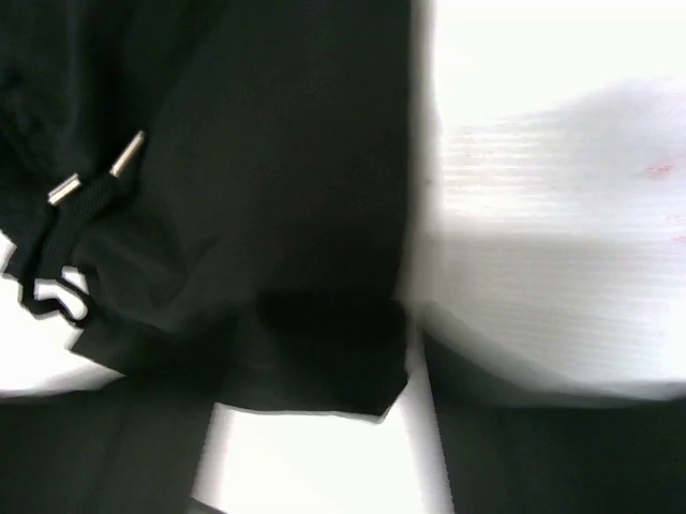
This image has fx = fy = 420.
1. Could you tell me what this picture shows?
A dark piece of clothing, with a drawstring that has shiny tips, lies on a bright white surface, with blurry dark gripper fingers at the bottom edge.
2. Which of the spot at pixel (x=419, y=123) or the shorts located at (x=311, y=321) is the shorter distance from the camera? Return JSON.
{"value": "spot at pixel (x=419, y=123)"}
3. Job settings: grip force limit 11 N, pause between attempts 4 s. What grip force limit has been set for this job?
The grip force limit is 11 N.
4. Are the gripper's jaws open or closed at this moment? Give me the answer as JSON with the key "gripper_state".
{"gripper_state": "open"}
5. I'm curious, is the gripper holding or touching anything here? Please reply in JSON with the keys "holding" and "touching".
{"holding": null, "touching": "unclear"}
